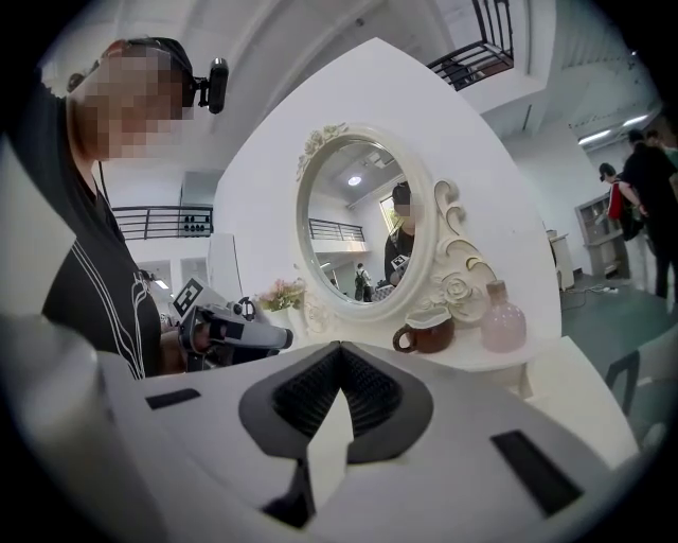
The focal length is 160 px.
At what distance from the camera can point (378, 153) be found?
0.417m

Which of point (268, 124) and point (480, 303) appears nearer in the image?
point (480, 303)

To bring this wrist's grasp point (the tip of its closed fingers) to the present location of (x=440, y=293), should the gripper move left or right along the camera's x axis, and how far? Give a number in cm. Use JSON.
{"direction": "right", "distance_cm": 22.8}

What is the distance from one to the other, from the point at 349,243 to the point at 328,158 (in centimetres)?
35.1

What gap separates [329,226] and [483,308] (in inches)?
21.60

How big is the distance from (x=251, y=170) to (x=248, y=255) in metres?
0.712

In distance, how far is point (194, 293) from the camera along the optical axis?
0.574ft

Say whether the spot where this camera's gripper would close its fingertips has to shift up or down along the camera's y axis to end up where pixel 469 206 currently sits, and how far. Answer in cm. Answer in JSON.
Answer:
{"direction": "up", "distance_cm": 18.0}

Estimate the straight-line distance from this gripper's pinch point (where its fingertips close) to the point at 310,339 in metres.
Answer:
0.618

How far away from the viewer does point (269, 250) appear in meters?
0.874

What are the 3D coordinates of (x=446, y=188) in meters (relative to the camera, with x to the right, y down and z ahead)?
(0.222, -0.166, 0.282)

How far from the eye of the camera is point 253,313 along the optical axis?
1198mm

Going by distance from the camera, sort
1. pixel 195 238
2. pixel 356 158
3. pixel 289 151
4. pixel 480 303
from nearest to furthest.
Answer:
pixel 480 303 < pixel 356 158 < pixel 289 151 < pixel 195 238

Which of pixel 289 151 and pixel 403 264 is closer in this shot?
pixel 403 264

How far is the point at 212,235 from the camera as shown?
1.459 metres

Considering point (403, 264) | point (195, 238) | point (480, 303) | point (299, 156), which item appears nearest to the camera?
point (480, 303)

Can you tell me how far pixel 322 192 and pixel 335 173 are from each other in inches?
3.72

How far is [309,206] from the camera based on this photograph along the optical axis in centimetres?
66.4

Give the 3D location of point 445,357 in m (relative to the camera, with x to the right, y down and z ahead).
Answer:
(0.184, 0.162, 0.231)

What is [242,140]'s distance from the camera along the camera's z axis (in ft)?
10.726

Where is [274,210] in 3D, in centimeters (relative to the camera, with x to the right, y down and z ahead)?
(-36.3, -30.6, 80.6)

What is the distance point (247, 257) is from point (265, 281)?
1.395 feet

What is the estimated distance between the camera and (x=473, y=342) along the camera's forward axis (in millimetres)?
233

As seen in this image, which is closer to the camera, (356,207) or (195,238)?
(356,207)

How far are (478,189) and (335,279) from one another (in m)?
0.520

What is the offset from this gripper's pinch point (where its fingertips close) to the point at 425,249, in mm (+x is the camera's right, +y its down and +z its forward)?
(192, -90, 222)

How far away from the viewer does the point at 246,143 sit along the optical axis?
1.315m
